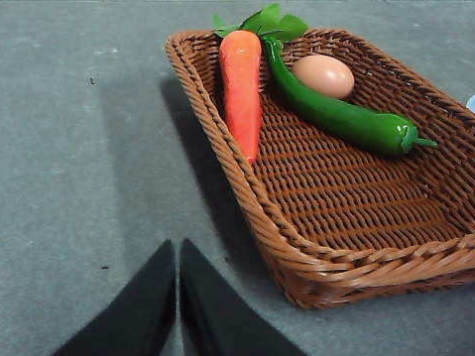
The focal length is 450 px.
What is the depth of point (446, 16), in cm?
74.9
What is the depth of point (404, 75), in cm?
37.9
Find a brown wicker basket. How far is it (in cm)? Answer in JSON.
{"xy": [352, 224], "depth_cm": 29.6}
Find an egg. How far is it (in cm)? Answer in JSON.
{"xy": [323, 73], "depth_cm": 41.1}
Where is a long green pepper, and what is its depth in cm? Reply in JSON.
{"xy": [387, 133], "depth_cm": 33.8}
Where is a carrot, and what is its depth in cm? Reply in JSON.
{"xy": [240, 49], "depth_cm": 38.5}
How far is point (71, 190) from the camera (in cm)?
32.6
